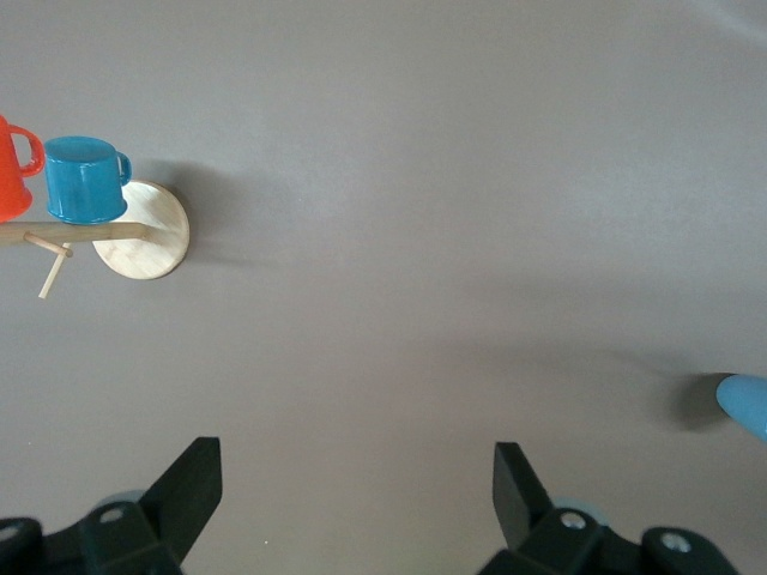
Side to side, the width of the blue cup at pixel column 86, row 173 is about 8.2 cm.
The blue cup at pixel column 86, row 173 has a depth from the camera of 46.2 cm.
